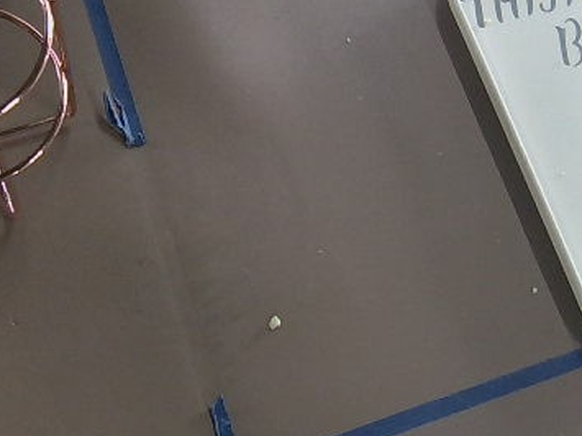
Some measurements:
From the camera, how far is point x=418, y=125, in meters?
~0.437 meters
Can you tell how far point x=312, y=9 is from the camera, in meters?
~0.444 meters
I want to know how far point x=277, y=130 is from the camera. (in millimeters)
~419 millimeters
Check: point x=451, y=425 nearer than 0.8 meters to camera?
yep
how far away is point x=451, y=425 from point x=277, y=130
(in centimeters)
~18.2 centimeters
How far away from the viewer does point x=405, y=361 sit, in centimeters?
~39.6 centimeters
